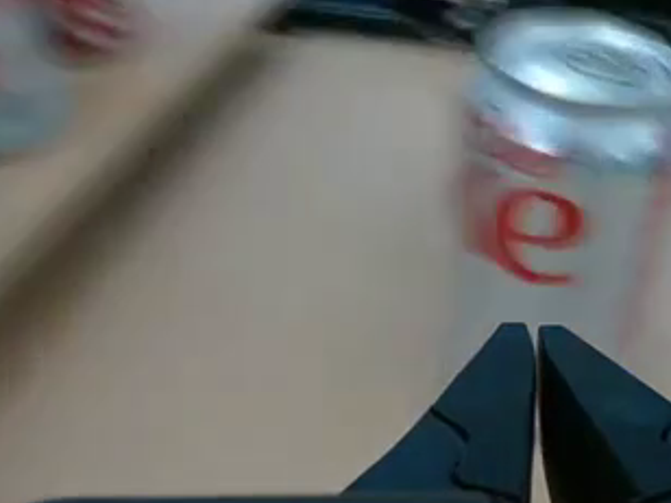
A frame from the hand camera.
**Question:** What is the direct line distance between the spot at pixel (96,123) and the spot at pixel (205,166)?
(1) 81 millimeters
(2) 171 millimeters
**Answer:** (1) 81 millimeters

**Question:** Let me know the depth of the spot at pixel (438,299).
(1) 303 millimeters
(2) 159 millimeters
**Answer:** (1) 303 millimeters

**Question:** Need to know the nearer one: the spot at pixel (205,166) or the spot at pixel (96,123).
(1) the spot at pixel (205,166)
(2) the spot at pixel (96,123)
**Answer:** (2) the spot at pixel (96,123)

**Question:** what is distance of the spot at pixel (604,410) to the camera
(1) 50 millimeters
(2) 71 millimeters
(3) 143 millimeters
(4) 101 millimeters
**Answer:** (2) 71 millimeters

**Question:** Answer this for the image: the spot at pixel (547,144) closer to the camera than the spot at pixel (343,384)?
(1) Yes
(2) No
**Answer:** (1) Yes

**Question:** The spot at pixel (90,471) is how far from the camera?
(1) 1128 millimeters
(2) 245 millimeters
(3) 525 millimeters
**Answer:** (2) 245 millimeters

